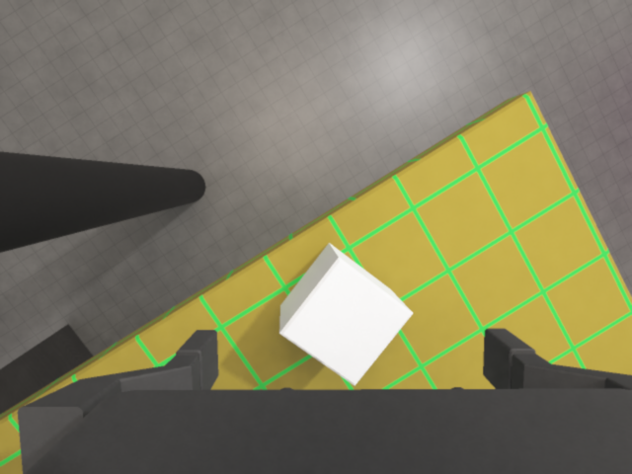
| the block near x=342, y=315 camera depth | 204 millimeters. |
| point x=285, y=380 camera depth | 259 millimeters. |
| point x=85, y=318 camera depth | 1125 millimeters. |
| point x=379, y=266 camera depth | 253 millimeters. |
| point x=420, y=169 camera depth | 246 millimeters. |
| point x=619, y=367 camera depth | 275 millimeters. |
